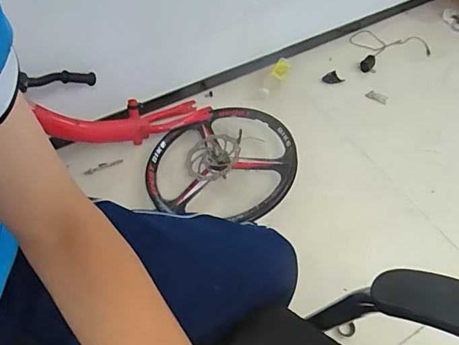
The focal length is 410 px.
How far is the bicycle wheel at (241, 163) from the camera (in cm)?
112.5
